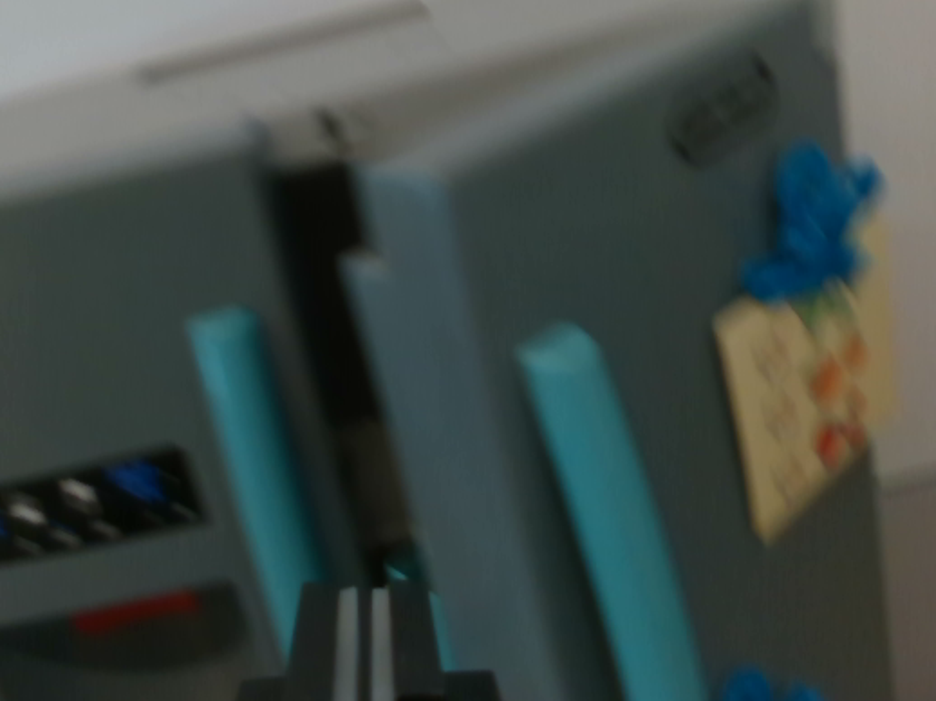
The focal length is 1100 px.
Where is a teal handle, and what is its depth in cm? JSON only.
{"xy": [244, 457], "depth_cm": 30.1}
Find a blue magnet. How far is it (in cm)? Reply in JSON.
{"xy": [810, 223], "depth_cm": 30.0}
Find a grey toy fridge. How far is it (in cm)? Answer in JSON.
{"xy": [51, 340], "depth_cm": 30.0}
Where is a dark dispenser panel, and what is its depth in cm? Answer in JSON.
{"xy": [60, 512], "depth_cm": 31.7}
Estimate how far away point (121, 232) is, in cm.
29.2
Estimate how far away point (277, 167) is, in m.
0.308
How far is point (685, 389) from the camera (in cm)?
28.2
